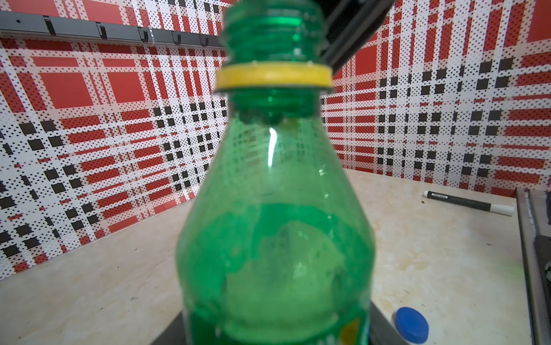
Depth reading at the surface at 422,143?
(1) 21.9 cm (2) 35.7 cm (3) 58.2 cm (4) 13.4 cm
3
Is the surface at 183,105 at less than 40 cm from the camera?
(1) No (2) Yes
1
What depth does the camera see the surface at 465,57 at?
(1) 46.7 cm (2) 10.3 cm (3) 28.2 cm (4) 17.0 cm
1
what is distance of the surface at 393,127 to the camera
(1) 62.5 cm (2) 101.2 cm
1
